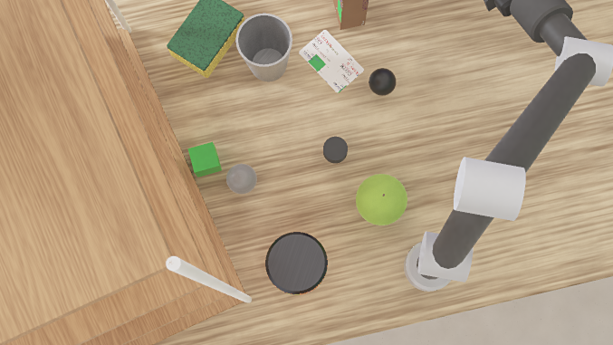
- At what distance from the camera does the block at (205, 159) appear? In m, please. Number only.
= 1.142
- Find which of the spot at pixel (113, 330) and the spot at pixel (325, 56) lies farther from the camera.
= spot at pixel (325, 56)
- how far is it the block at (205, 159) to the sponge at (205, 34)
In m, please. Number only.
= 0.181
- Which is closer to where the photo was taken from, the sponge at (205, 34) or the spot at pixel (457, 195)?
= spot at pixel (457, 195)
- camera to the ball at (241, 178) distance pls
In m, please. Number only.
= 1.129
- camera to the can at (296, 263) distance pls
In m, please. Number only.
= 1.113
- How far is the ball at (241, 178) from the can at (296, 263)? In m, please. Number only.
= 0.138
